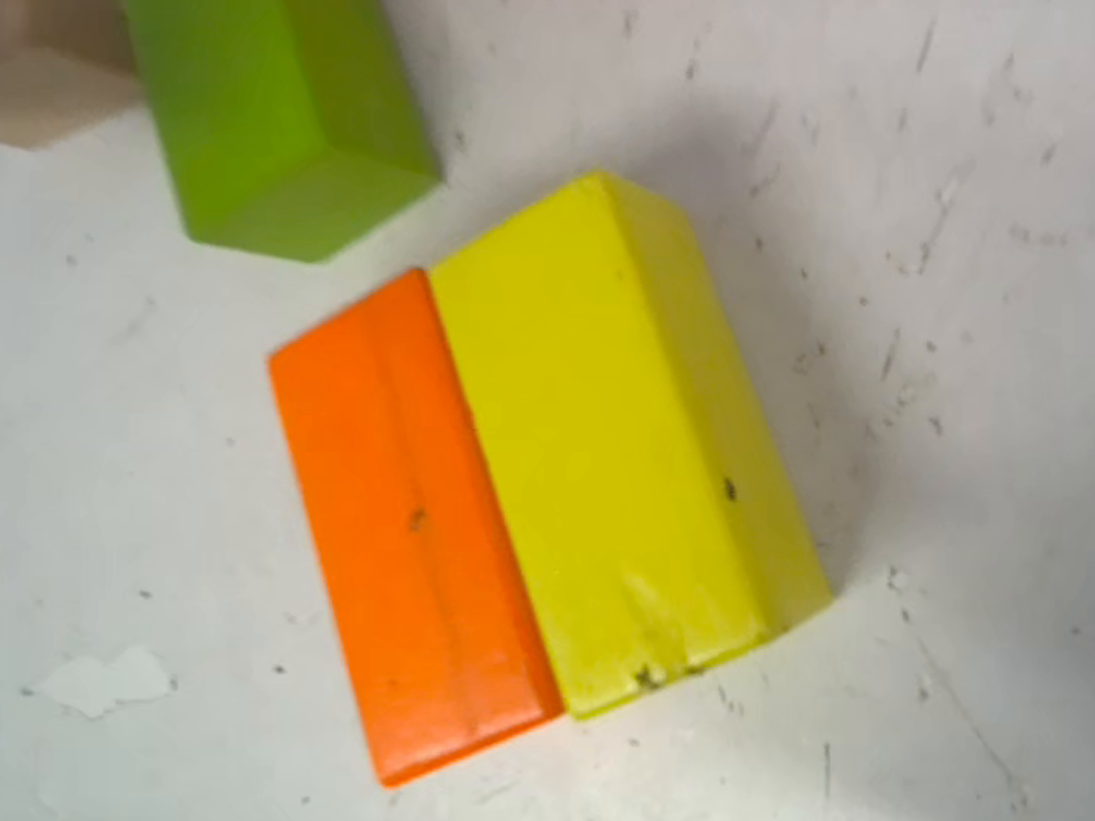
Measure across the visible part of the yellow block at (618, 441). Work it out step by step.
Actual size ≈ 5.8 cm
Edges: (529, 210), (705, 666)
Size in pixels = sqrt((705 - 529)^2 + (666 - 210)^2) = 489 px
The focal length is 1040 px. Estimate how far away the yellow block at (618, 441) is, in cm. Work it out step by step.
Distance = focal length * actual size / size in pixels = 1040 * 5.8 / 489 = 12.3 cm
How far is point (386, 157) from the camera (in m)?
0.165
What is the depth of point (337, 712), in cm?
17.8
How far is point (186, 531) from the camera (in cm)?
19.4
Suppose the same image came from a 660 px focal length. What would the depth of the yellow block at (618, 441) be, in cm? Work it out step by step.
Distance = focal length * actual size / size in pixels = 660 * 5.8 / 489 = 7.8 cm
